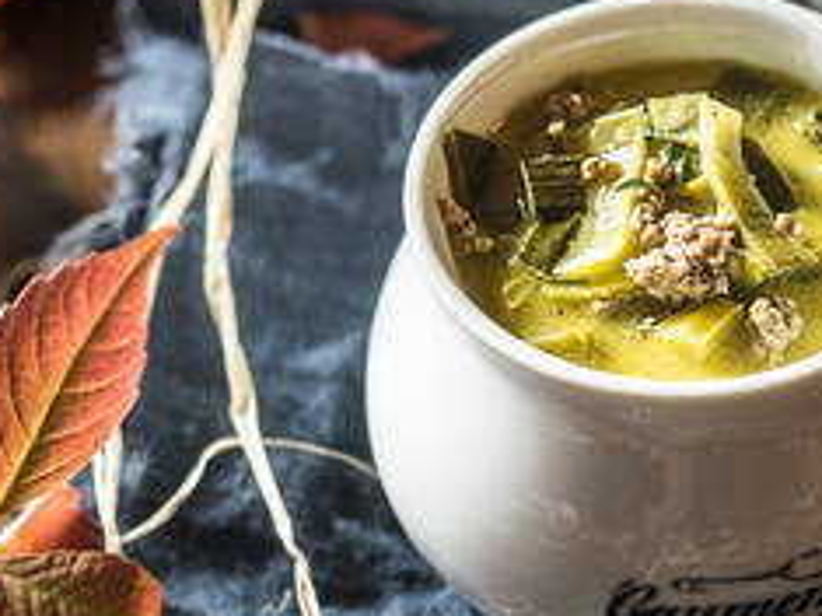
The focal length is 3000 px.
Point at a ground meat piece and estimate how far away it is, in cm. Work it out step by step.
Position in the image: (683, 257)
Edges: (627, 267), (736, 250)
Size in the image = √((736 − 627)² + (267 − 250)²) = 110 px
Physical size ≈ 1.9 cm
Depth = focal length × physical size / size in the image = 3000 × 1.9 / 110 = 51.8 cm
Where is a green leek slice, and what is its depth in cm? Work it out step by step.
Position in the image: (746, 197)
Edges: (704, 103), (781, 271)
Size in the image = √((781 − 704)² + (271 − 103)²) = 185 px
Physical size ≈ 3.3 cm
Depth = focal length × physical size / size in the image = 3000 × 3.3 / 185 = 53.5 cm
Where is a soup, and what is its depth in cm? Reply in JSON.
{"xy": [680, 222], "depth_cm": 52.4}
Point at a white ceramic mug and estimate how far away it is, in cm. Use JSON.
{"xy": [725, 453], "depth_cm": 50.5}
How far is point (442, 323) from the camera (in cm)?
52.3
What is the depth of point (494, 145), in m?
0.550
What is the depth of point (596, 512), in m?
0.515
